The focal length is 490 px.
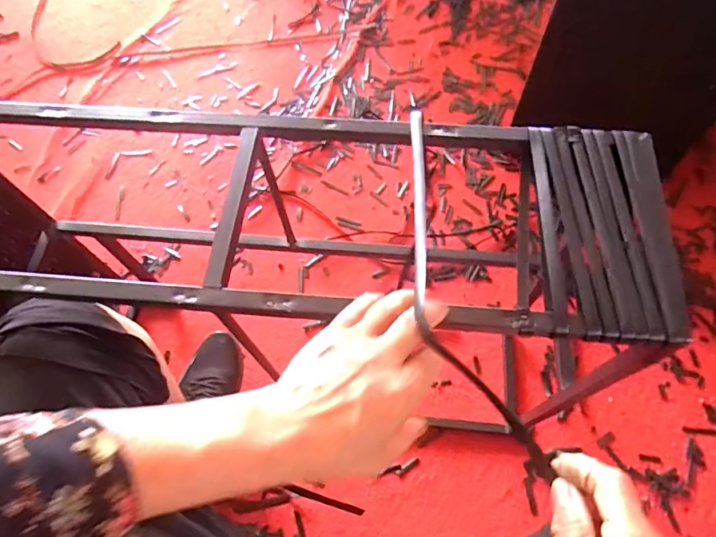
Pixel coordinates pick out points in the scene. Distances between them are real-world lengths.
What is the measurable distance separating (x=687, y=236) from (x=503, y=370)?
464 millimetres

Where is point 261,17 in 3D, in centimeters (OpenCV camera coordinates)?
(-24.8, -64.7, 126.7)

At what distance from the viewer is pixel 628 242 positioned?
36.6 cm

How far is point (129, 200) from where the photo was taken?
39.77 inches

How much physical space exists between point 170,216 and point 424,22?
790 millimetres

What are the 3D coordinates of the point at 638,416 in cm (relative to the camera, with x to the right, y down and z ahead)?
(45.7, 24.1, 80.0)

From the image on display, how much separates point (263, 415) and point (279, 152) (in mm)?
883

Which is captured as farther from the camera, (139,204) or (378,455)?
(139,204)

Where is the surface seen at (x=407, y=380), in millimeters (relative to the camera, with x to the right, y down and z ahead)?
(29, 64, 281)

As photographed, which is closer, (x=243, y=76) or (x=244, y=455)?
(x=244, y=455)

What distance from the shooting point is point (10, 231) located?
0.728 meters

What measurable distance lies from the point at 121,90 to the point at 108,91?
0.106 ft

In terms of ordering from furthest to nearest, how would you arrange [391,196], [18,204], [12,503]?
[391,196] → [18,204] → [12,503]

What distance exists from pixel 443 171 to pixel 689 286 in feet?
1.681

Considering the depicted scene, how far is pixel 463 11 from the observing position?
4.205 feet

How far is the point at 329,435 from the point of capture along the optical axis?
0.864 feet

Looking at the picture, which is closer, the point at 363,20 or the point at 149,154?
the point at 149,154

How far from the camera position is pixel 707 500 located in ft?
2.424

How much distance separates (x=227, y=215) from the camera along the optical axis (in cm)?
39.3

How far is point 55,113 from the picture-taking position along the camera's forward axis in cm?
44.7

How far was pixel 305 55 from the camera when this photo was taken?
120.5 centimetres

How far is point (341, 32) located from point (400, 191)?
1.669ft

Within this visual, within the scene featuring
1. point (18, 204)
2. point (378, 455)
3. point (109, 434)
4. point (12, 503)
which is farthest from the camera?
point (18, 204)
